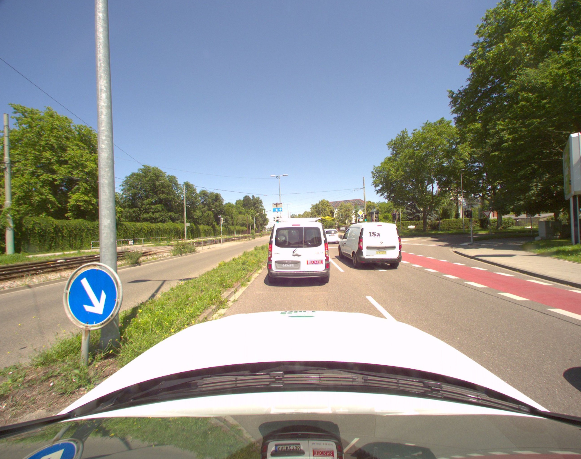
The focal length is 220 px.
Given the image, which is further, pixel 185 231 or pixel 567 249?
pixel 185 231

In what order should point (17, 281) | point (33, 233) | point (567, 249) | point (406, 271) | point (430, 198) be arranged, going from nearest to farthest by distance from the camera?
1. point (406, 271)
2. point (17, 281)
3. point (567, 249)
4. point (33, 233)
5. point (430, 198)

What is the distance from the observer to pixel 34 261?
46.2 ft

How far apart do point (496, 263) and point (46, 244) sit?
31.1m

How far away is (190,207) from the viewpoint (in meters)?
45.0

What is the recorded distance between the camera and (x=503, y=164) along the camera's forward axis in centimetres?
1795

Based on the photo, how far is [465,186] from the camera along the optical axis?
3874 cm

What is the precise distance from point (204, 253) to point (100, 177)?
17.5 metres

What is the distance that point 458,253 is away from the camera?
12.8m

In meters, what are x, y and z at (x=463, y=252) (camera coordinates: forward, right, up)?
(12.17, 9.80, -1.28)

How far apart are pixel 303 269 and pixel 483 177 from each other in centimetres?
4781

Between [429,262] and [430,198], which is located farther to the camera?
[430,198]

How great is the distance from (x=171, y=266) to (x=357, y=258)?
831 cm

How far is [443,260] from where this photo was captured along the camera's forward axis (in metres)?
9.91

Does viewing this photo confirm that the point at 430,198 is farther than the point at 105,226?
Yes

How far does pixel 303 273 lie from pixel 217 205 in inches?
2558

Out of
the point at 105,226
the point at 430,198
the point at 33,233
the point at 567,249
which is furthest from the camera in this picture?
the point at 430,198

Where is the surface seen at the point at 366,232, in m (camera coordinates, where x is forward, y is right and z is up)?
(7.98, 2.80, -0.11)

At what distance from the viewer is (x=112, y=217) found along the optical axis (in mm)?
26295

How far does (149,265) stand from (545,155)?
25.7 meters

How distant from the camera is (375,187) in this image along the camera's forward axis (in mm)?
40531

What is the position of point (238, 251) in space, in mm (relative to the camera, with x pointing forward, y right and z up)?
(16405, -3920, -1654)

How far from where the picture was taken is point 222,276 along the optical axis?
6.60 meters
